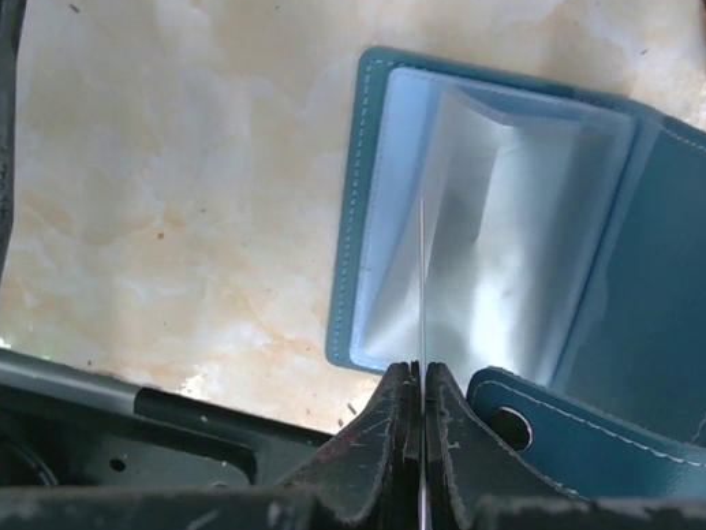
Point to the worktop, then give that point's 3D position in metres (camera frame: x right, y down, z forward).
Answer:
[159,165], at (-0.058, -0.030, 0.190)

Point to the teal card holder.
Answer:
(693, 275)

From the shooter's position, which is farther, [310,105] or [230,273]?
[230,273]

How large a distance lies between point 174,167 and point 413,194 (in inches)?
2.88

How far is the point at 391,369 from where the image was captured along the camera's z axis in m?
0.13

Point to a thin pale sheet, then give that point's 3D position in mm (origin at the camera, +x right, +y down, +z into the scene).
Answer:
(421, 275), at (22, 3, 183)

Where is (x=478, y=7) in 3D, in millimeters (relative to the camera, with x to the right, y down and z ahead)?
(33, -67, 154)

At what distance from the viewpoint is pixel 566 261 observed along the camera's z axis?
0.574 feet

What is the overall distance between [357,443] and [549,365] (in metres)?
0.11

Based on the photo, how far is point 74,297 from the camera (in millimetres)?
216

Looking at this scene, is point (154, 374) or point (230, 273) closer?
point (230, 273)

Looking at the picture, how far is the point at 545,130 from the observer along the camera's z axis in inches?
6.29

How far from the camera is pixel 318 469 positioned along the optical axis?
0.269 ft

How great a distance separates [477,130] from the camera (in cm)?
16.1

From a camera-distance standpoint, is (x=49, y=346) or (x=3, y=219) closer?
(x=3, y=219)

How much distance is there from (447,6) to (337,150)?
1.96 inches

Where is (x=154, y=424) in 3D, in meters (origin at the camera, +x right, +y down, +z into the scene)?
(-0.073, 0.059, 0.229)

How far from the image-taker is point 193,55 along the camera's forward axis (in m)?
0.17

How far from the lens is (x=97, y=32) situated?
177 millimetres

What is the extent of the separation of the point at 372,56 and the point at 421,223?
0.05m
